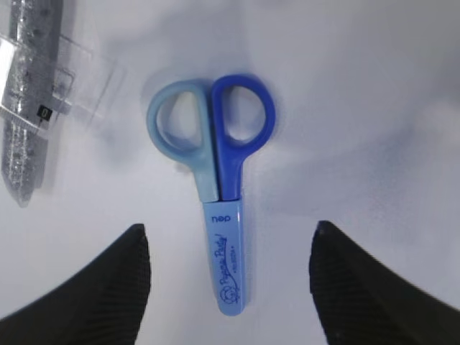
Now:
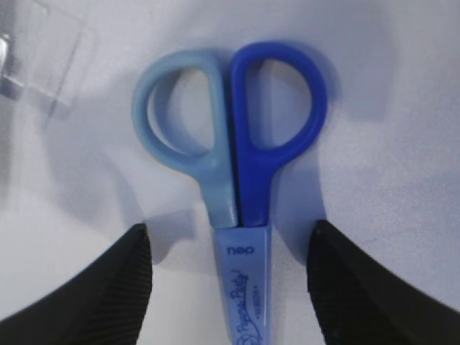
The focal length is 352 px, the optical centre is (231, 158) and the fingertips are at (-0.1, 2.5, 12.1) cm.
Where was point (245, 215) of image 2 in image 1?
[224, 193]
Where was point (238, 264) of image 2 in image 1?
[220, 229]
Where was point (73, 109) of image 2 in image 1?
[105, 120]
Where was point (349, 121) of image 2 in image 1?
[292, 126]
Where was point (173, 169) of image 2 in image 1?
[174, 160]
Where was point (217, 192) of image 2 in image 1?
[204, 176]
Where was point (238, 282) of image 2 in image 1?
[219, 244]
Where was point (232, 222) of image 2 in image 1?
[215, 198]
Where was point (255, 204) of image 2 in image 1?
[230, 184]
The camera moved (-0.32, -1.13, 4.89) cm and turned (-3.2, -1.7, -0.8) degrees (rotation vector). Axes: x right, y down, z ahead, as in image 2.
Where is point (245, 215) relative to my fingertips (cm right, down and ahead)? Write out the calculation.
Match in image 1: (224, 193)
Lens distortion: small
Without the rotation = (224, 193) rotated by (3.2, 1.7, 0.8) degrees = (234, 173)
Parallax in y = 173 - 215 = -42 px
Pixels from centre = 173 - 158 = 15 px
Depth = (focal length * move down - pixels from centre * move ahead) / parallax = (352 * (-1.13) - 15 * 4.89) / (-42) = (-397.76 - 73.35) / (-42) = -471.11 / (-42) = 11.2 cm
Right of the camera = (x - centre x) * depth / focal length = (245 - 231) * 11.2 / 352 = 0.4 cm
Down from the camera = (y - centre y) * depth / focal length = (215 - 158) * 11.2 / 352 = 1.8 cm
From the fingertips = (right, down, depth) - fingertips = (0.4, 1.8, 11.2) - (-0.1, 2.5, 12.1) = (0.5, -0.7, -0.9) cm
Between the fingers? maybe
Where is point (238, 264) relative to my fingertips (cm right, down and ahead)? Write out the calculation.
Match in image 1: (220, 229)
Lens distortion: small
Without the rotation = (220, 229) rotated by (3.2, 1.7, 0.8) degrees = (230, 209)
Parallax in y = 209 - 264 = -55 px
Pixels from centre = 209 - 158 = 51 px
Depth = (focal length * move down - pixels from centre * move ahead) / parallax = (352 * (-1.13) - 51 * 4.89) / (-55) = (-397.76 - 249.39) / (-55) = -647.15 / (-55) = 11.8 cm
Right of the camera = (x - centre x) * depth / focal length = (238 - 231) * 11.8 / 352 = 0.2 cm
Down from the camera = (y - centre y) * depth / focal length = (264 - 158) * 11.8 / 352 = 3.6 cm
From the fingertips = (right, down, depth) - fingertips = (0.2, 3.6, 11.8) - (-0.1, 2.5, 12.1) = (0.3, 1.1, -0.3) cm
Between the fingers? yes
